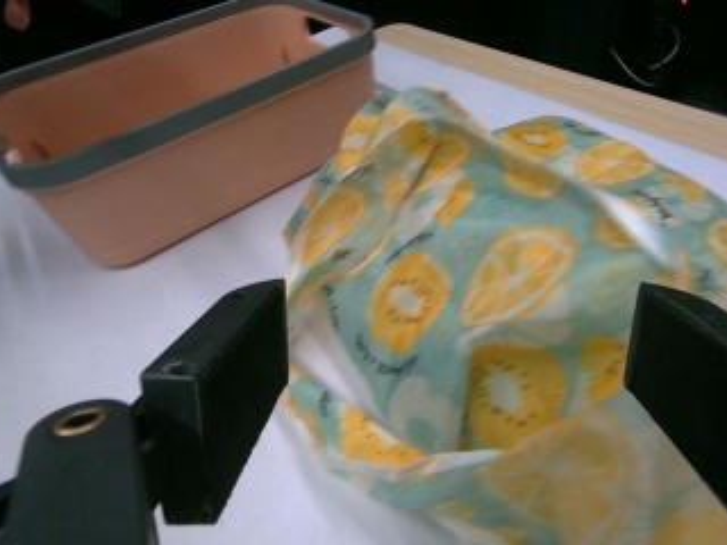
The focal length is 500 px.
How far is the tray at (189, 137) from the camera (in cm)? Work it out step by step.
True span: about 24.2 cm
Opposite edges: (16, 185), (371, 72)
Span in the image = sqrt((371 - 16)^2 + (185 - 72)^2) = 373 px
Depth = focal length * true span / span in the image = 500 * 24.2 / 373 = 32.4 cm
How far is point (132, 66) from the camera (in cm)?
43.5
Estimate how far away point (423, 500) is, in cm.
17.9
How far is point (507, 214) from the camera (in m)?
0.206
